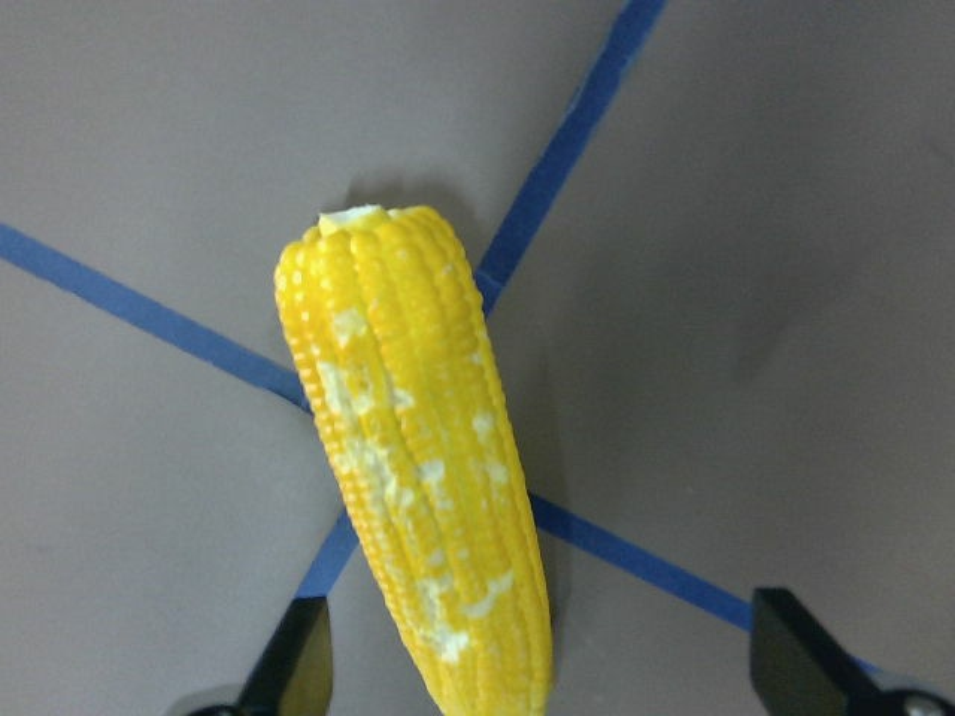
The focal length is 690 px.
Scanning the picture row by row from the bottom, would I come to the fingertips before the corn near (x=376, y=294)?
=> Yes.
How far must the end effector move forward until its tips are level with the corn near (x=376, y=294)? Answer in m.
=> It's 0.007 m.
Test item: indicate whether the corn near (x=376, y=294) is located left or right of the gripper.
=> Left, as far as I can tell.
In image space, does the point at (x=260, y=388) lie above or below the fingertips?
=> The point at (x=260, y=388) appears above the fingertips in the frame.
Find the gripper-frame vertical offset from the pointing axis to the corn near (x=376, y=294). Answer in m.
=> Go 0.072 m up.
